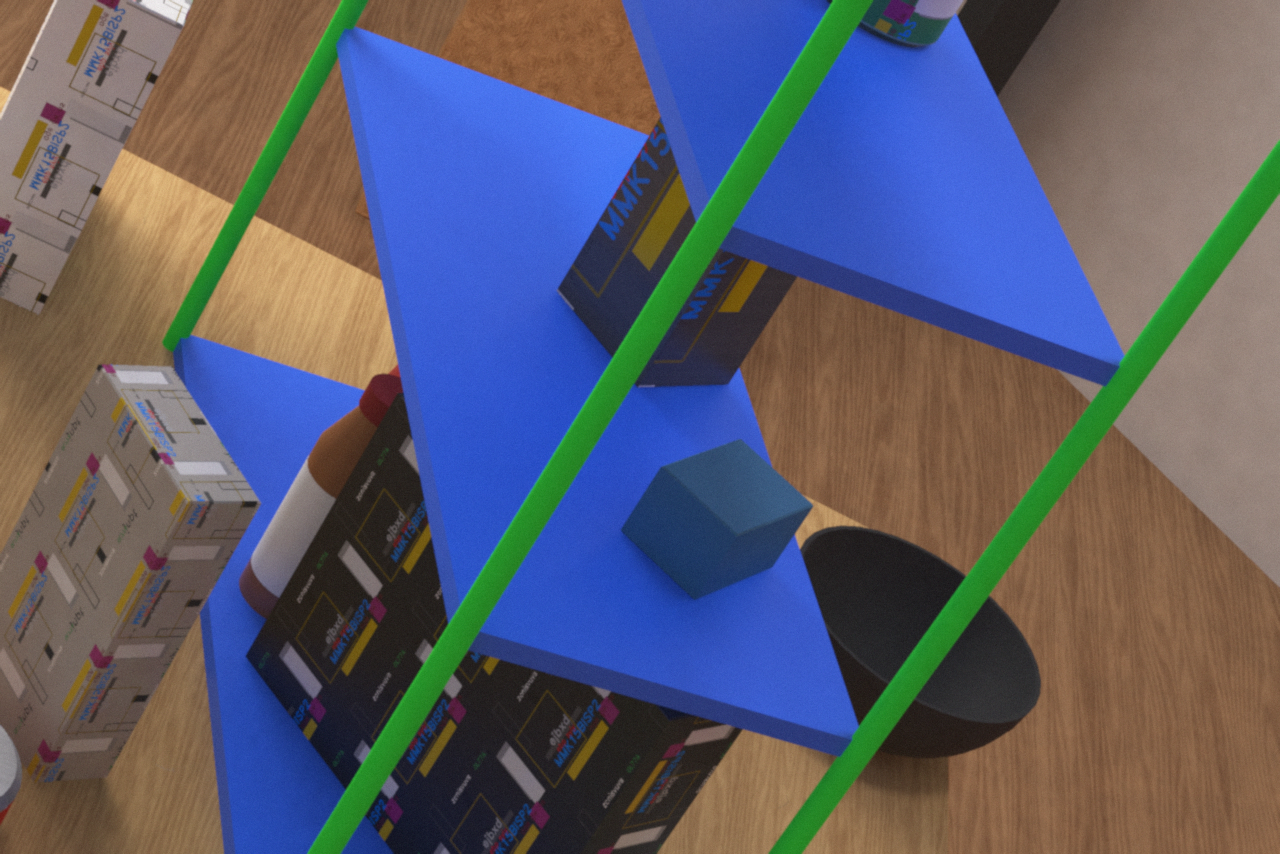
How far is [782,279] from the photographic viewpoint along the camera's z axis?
4.981 feet

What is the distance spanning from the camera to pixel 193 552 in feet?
4.517

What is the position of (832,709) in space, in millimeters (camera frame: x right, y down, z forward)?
(82, 121, 1376)

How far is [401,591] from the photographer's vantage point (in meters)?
1.486

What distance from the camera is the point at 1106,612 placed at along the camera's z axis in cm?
402.8

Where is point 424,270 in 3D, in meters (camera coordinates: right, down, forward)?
(-0.100, -0.073, 1.499)

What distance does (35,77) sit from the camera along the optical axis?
1.649m

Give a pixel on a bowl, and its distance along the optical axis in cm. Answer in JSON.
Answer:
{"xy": [888, 622], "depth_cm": 186.5}

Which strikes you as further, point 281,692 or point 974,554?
point 974,554

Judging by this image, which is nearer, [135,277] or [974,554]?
[135,277]

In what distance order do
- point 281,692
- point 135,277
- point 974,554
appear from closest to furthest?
point 281,692 → point 135,277 → point 974,554

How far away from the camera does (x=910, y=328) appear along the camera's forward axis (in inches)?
172.85

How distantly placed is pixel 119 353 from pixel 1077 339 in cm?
65.0

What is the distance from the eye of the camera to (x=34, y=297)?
1717mm

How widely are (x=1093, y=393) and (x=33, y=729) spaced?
318.9 centimetres

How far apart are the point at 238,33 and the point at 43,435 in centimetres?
251.3

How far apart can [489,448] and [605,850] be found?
0.189 m

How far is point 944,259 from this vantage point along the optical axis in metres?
1.263
